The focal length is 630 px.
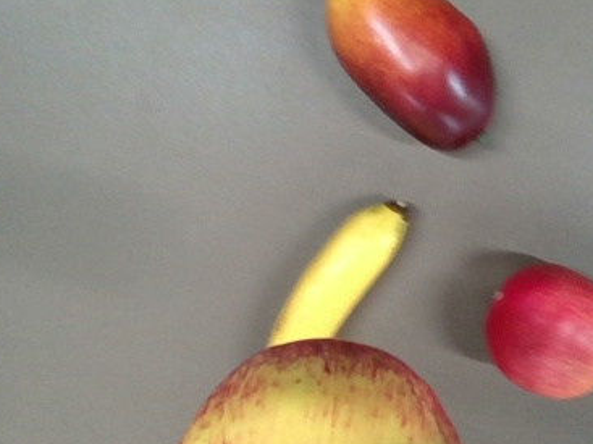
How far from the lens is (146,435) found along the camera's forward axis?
0.447m

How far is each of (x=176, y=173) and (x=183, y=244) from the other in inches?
1.83

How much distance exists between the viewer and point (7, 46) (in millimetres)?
418

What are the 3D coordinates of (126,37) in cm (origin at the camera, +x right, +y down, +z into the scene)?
(-10.3, -11.2, 40.6)

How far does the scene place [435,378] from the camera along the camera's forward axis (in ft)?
1.343

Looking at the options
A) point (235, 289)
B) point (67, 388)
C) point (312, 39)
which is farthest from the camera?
point (67, 388)

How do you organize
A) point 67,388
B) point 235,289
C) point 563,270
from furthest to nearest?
point 67,388, point 235,289, point 563,270

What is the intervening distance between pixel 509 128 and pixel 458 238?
7.5cm

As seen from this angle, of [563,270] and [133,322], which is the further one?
[133,322]

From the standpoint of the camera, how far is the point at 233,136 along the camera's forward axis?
406mm

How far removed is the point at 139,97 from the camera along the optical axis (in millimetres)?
411

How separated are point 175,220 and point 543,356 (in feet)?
0.800

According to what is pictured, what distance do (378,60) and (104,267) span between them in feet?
0.747

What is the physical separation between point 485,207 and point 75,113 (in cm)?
26.7

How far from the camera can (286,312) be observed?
38.4 cm

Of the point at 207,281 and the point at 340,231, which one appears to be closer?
the point at 340,231

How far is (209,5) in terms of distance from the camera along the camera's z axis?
0.396 m

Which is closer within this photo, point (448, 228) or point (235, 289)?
point (448, 228)

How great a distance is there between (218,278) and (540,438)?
244 mm

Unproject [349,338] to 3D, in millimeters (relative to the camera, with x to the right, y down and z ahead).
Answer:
(36, 78, 413)

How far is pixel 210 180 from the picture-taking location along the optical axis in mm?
412

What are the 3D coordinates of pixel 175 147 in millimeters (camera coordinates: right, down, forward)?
(-76, -46, 413)

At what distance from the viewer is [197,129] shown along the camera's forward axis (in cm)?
40.9
